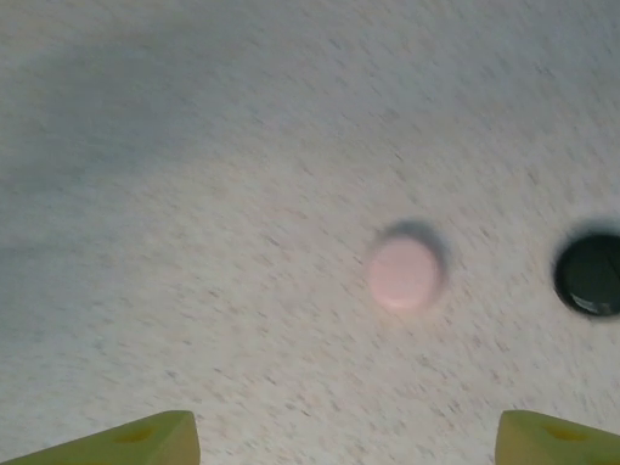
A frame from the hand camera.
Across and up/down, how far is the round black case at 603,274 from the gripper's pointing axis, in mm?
140 mm to the right, 48 mm down
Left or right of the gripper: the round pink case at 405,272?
right
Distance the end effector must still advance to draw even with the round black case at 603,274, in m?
0.157 m
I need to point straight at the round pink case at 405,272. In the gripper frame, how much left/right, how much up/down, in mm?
38 mm to the right, 64 mm down
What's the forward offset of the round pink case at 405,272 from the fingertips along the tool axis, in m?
0.189 m
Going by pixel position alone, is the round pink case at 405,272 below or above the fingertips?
above
